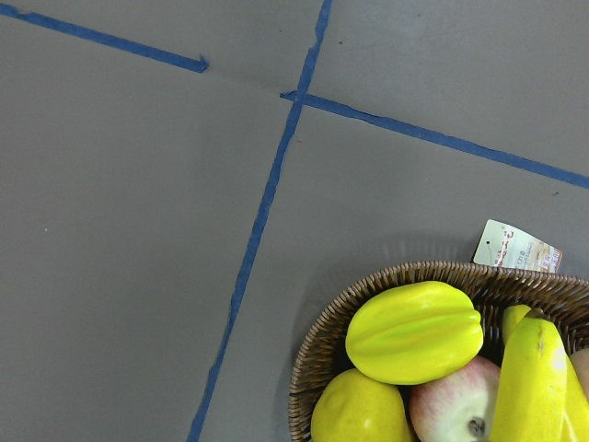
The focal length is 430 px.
- Say the depth of pixel (400, 171). Measure in metres. Round it. Number only.
= 0.38
- Guess how far pixel (331, 247) is from the lens. Measure in metres. Round it. Number only.
= 0.38
- the depth at pixel (225, 20)? Measure in metres. Round it. Number only.
= 0.38
- Could you tell me how far apart pixel (400, 171) and pixel (331, 247) really are? Measure in metres. Round it. Number only.
= 0.09
